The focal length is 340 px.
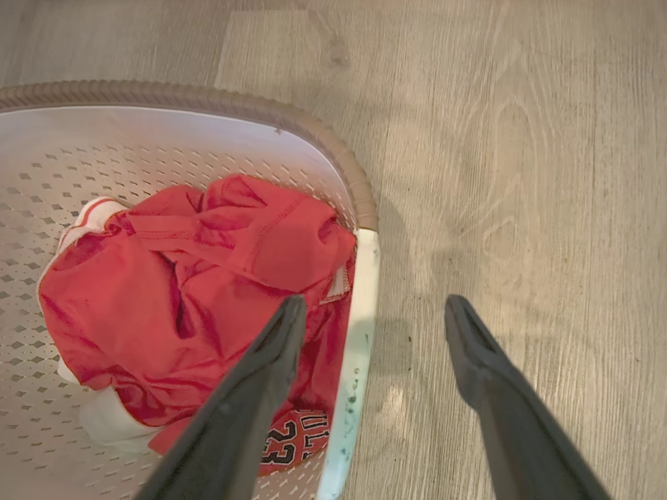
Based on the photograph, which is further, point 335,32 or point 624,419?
point 335,32

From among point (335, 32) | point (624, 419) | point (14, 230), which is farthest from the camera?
point (335, 32)

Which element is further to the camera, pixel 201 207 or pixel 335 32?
pixel 335 32

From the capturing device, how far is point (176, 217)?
25.1 cm

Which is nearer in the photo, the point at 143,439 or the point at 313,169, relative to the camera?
the point at 313,169

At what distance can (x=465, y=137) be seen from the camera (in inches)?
11.67

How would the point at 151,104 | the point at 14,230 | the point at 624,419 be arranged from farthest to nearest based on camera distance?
the point at 14,230 > the point at 624,419 > the point at 151,104

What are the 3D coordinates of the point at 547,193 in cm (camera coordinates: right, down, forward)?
(18.2, -4.8, 27.3)

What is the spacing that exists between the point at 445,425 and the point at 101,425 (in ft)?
0.832

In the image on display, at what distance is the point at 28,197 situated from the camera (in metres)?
0.263

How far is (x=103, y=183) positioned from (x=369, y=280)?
0.808ft

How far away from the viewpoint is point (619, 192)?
26.0cm

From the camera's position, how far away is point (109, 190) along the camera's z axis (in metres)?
0.289

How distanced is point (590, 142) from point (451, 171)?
122mm

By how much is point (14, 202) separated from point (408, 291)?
0.991 feet

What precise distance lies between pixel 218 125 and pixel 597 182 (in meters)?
0.294

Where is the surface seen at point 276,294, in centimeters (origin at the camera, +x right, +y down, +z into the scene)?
(-3.7, 2.9, 22.9)

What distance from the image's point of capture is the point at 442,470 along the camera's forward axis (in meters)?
0.261

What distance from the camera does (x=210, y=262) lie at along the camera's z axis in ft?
0.787

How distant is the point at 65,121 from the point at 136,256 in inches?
3.88

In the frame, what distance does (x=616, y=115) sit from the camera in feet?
0.884

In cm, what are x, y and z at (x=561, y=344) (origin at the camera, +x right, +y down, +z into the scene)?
(18.1, 7.5, 25.4)

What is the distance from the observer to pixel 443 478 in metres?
0.260
